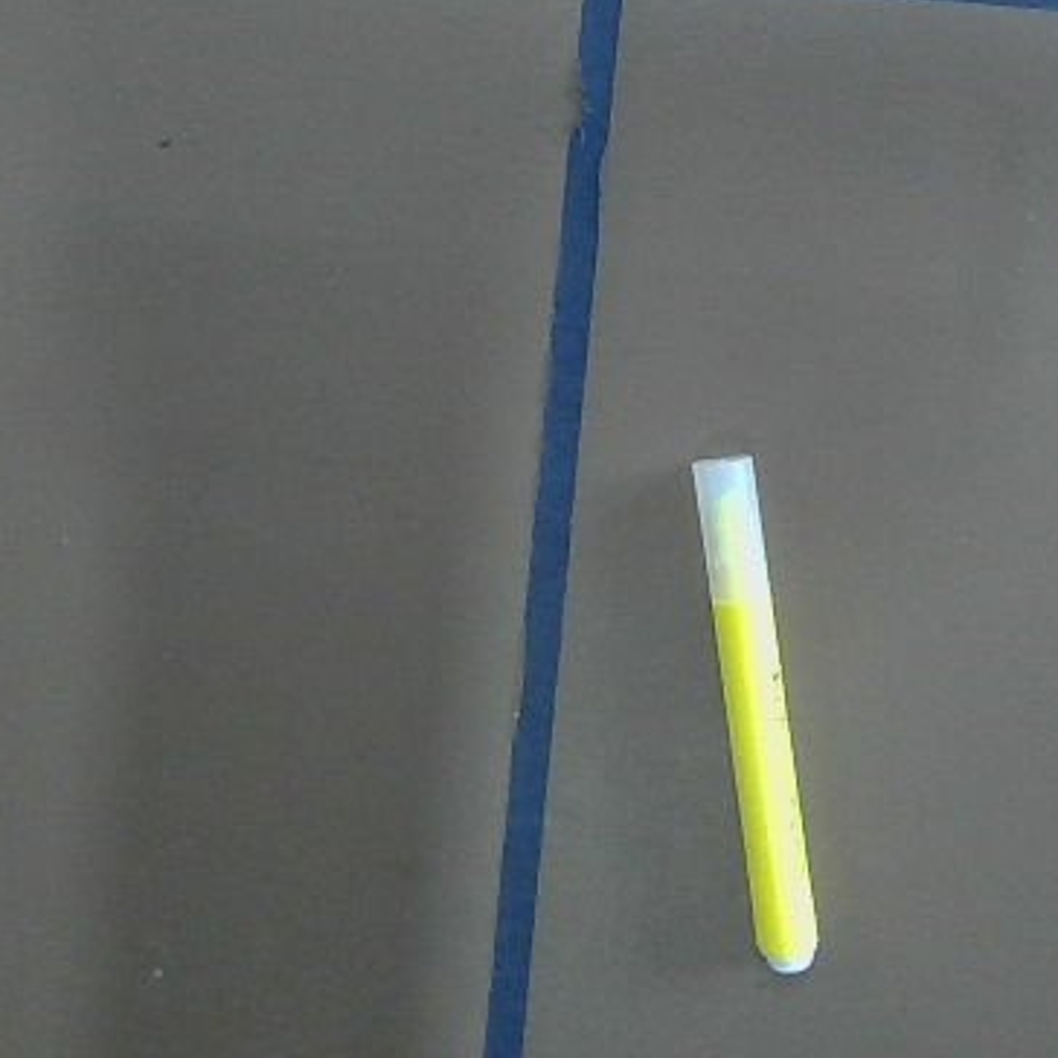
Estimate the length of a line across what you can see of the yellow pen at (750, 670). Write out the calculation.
Actual size ≈ 13.2 cm
Edges: (723, 460), (790, 970)
Size in pixels = √((790 − 723)² + (970 − 460)²) = 514 px
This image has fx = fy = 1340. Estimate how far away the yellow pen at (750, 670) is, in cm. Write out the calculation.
Distance = focal length × actual size / size in pixels = 1340 × 13.2 / 514 = 34.4 cm
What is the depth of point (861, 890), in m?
0.353
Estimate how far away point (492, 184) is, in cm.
34.9
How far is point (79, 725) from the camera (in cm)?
35.3
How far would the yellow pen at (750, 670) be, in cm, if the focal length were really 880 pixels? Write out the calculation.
Distance = focal length × actual size / size in pixels = 880 × 13.2 / 514 = 22.6 cm
